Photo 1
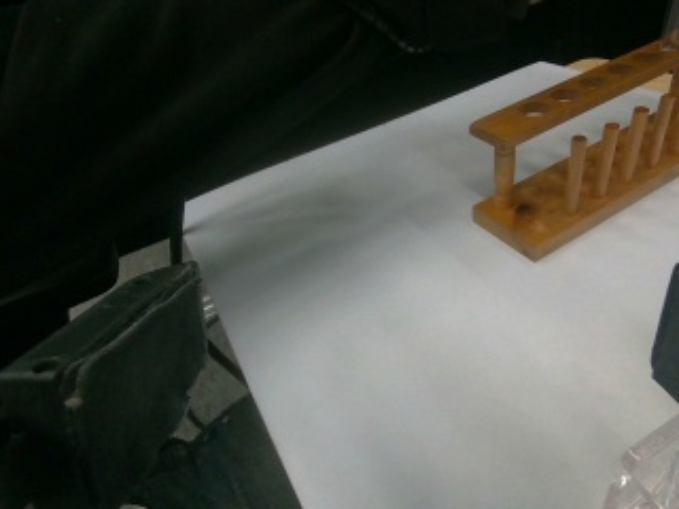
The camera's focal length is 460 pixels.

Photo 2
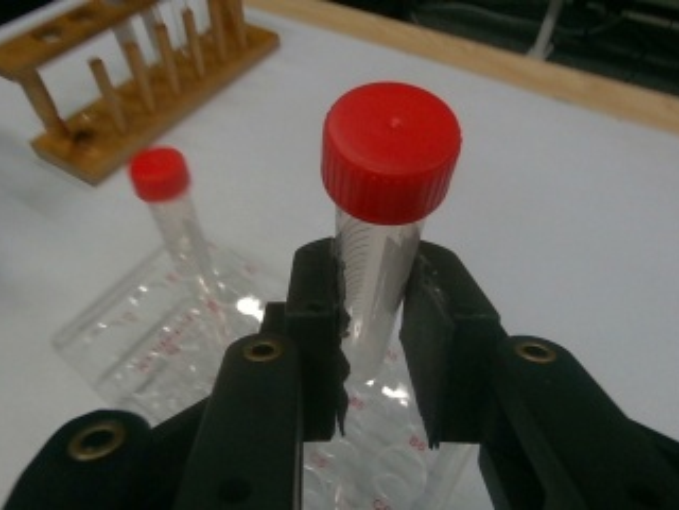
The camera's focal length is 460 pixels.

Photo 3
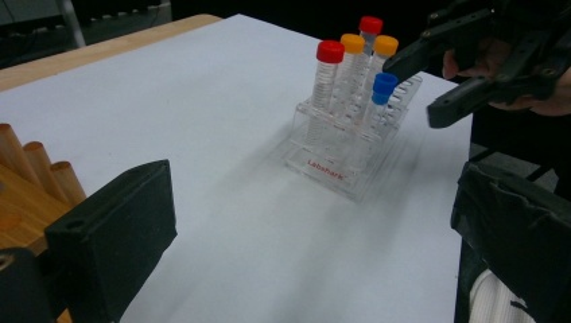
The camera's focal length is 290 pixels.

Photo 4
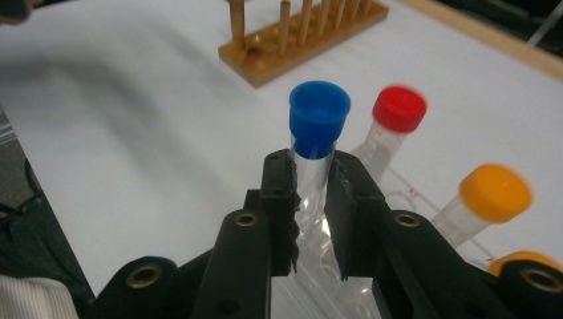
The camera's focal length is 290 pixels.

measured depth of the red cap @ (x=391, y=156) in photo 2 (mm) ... 63
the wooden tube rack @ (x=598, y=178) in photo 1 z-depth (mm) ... 315
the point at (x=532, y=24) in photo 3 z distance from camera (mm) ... 199
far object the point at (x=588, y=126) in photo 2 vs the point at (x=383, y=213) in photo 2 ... point at (x=588, y=126) in photo 2
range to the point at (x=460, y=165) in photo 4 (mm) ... 263
